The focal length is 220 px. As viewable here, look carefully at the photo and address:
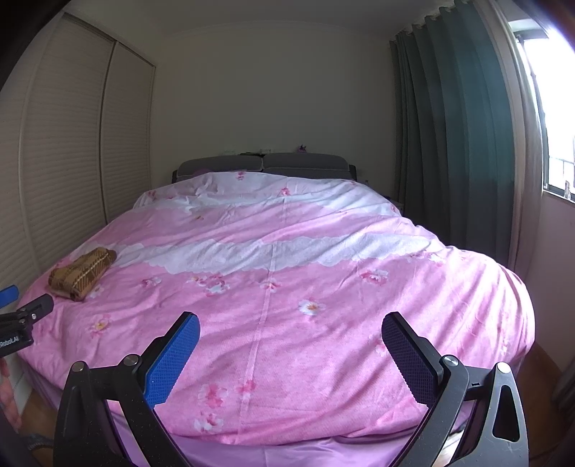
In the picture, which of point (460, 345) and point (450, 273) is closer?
point (460, 345)

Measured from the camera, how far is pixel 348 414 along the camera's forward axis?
0.237m

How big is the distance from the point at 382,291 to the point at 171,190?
114.4cm

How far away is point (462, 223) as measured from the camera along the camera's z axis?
133.1 centimetres

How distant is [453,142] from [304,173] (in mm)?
1444

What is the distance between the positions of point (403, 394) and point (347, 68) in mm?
2945

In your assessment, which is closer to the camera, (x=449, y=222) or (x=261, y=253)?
(x=261, y=253)

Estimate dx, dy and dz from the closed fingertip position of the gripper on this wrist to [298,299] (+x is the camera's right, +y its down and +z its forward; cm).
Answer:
(1.6, 8.1, 35.8)

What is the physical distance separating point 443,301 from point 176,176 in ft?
7.832

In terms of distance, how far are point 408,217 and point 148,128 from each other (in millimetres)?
3161

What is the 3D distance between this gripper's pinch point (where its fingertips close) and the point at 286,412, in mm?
225

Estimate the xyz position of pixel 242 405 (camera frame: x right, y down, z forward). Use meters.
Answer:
(-0.068, 0.225, 0.250)

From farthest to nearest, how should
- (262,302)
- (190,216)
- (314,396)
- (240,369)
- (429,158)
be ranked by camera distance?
(429,158) → (190,216) → (262,302) → (240,369) → (314,396)

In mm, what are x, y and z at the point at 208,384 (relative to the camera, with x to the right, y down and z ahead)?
(-125, 211, 274)

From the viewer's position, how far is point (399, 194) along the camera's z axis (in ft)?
7.581

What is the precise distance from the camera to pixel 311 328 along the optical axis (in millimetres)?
396

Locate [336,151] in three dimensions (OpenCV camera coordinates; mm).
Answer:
(515, -1082, 2309)

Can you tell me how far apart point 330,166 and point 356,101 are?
96.1 cm

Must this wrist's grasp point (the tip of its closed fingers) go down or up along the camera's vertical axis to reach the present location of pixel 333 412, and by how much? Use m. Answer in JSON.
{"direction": "down", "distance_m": 0.196}

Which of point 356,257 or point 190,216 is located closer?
point 356,257

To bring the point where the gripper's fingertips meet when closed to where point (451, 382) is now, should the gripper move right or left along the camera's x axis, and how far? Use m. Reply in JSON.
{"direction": "right", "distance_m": 0.054}

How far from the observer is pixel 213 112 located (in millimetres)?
2037

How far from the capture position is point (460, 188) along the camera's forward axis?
1317mm

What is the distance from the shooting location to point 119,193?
1599 mm

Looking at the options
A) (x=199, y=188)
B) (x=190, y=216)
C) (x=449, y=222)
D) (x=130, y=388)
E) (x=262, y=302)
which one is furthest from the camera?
(x=449, y=222)

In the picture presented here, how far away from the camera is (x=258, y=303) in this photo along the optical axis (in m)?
0.471

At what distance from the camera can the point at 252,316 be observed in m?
0.430
